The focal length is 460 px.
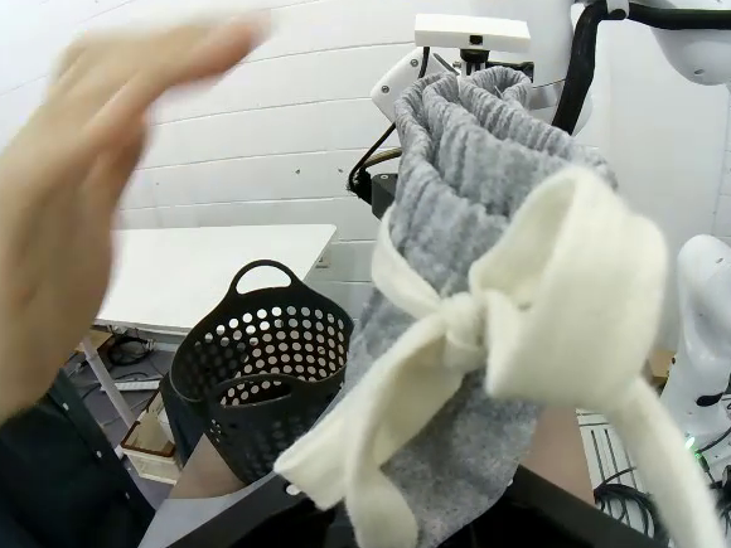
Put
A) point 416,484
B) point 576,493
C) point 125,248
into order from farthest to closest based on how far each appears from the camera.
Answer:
point 125,248, point 576,493, point 416,484

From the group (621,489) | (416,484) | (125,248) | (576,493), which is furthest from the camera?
(125,248)

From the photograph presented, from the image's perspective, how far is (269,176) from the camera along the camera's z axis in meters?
1.75

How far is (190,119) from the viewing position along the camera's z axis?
1.68 meters

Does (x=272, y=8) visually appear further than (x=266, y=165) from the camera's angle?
No

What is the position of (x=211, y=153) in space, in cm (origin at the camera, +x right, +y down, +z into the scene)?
(-62.6, -49.3, 173.7)

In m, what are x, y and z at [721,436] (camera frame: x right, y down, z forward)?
(0.634, 0.287, 0.592)

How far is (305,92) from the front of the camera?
1.58 metres

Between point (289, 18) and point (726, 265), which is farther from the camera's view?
point (289, 18)

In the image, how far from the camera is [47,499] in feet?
1.25

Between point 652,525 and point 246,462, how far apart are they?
63.4 centimetres

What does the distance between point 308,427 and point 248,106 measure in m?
1.44

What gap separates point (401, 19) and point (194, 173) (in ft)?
3.39

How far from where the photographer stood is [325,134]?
163.6 centimetres

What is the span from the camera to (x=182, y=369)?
548 mm

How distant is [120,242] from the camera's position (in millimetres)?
1444

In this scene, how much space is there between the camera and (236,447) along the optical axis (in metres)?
0.49

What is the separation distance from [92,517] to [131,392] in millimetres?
1820

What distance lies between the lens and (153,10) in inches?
57.44

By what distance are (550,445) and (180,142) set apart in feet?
5.69

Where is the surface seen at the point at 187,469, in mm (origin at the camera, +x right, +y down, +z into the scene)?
(-261, 289, 594)

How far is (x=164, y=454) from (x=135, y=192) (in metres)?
1.16

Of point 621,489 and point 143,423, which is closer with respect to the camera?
point 621,489
